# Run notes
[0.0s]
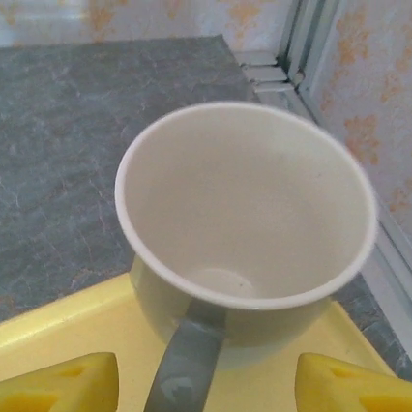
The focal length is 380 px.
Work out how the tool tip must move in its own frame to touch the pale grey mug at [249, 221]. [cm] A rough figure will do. right: 2 cm / up: 0 cm / forward: 8 cm
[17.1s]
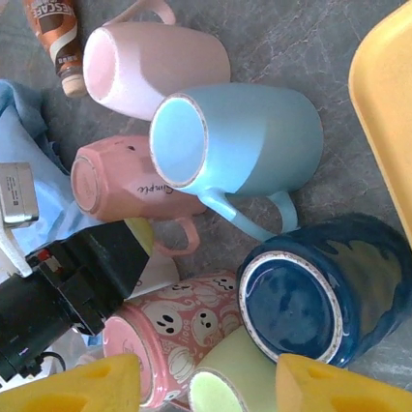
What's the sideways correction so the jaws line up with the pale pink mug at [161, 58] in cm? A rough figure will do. left: 4 cm
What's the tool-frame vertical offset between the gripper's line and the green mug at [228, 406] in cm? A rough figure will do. down: 13 cm
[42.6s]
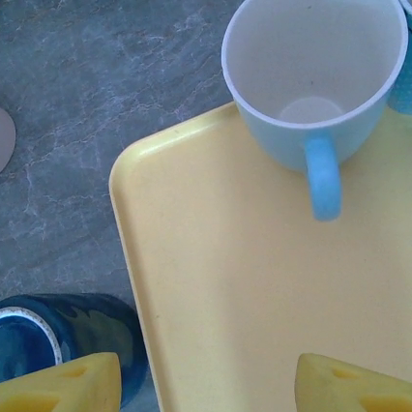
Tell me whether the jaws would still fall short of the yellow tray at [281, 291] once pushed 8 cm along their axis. yep
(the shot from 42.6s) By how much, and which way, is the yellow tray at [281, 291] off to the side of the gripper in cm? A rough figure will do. right: 5 cm
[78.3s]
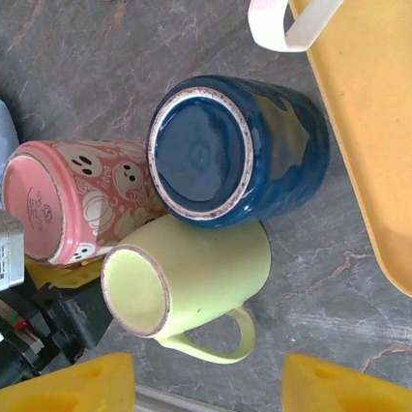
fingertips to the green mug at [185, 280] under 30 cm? yep
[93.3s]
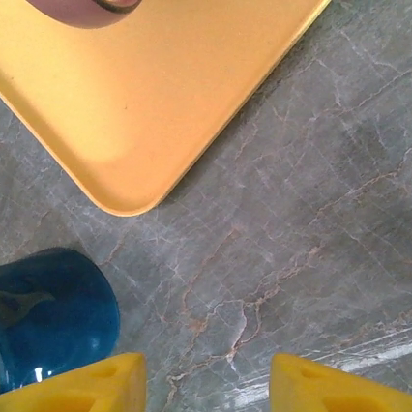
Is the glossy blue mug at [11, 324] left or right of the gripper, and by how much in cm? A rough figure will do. left: 10 cm
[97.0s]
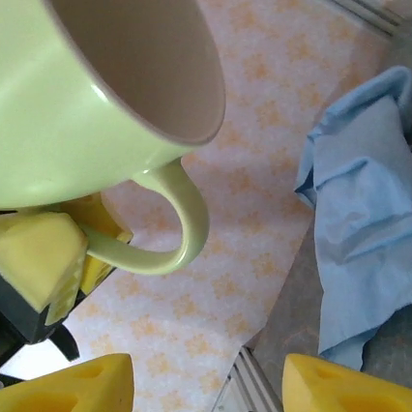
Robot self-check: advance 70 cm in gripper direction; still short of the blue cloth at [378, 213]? nope
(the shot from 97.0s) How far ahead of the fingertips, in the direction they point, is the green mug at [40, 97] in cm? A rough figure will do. roughly 3 cm
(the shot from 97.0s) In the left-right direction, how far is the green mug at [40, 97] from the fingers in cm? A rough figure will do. left: 4 cm
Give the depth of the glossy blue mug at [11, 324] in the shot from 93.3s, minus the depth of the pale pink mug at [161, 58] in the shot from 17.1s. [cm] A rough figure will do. -9 cm
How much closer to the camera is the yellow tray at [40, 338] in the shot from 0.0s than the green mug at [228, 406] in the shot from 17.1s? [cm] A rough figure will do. 6 cm
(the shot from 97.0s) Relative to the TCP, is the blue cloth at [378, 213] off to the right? yep
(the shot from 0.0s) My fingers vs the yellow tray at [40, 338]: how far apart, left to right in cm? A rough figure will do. left: 8 cm
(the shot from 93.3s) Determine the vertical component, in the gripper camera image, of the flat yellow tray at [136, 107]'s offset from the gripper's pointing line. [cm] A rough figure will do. up: 4 cm
